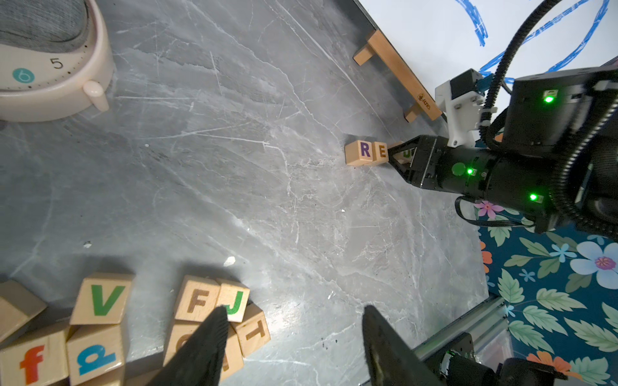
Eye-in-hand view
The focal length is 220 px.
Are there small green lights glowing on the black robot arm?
Yes, several small green lights are glowing on it.
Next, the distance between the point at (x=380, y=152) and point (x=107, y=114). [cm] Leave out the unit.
34.0
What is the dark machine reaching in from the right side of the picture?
It is a robot arm with a gripper.
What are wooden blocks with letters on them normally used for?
They are normally used as toys for building and for learning letters and spelling.
